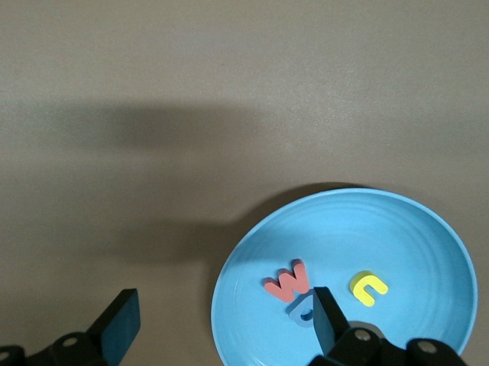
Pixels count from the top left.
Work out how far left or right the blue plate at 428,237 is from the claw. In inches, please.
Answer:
right 5.7 inches
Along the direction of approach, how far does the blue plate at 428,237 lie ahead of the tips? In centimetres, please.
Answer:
approximately 5.3 centimetres
